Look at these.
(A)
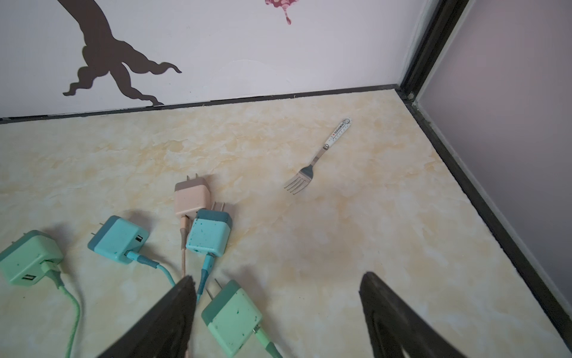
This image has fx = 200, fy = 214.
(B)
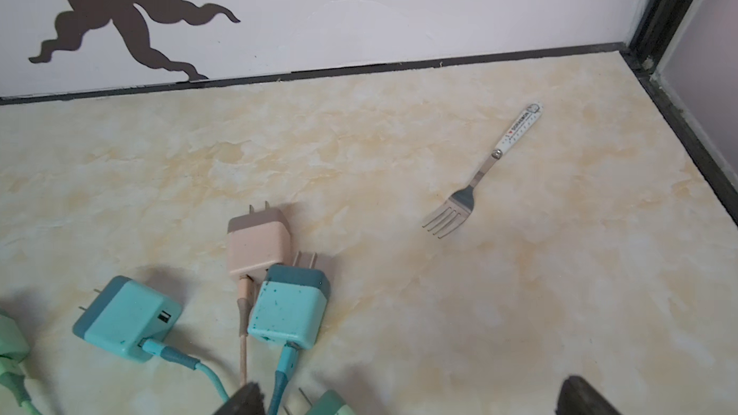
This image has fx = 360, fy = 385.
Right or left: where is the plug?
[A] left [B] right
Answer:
A
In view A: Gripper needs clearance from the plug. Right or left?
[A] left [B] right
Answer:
B
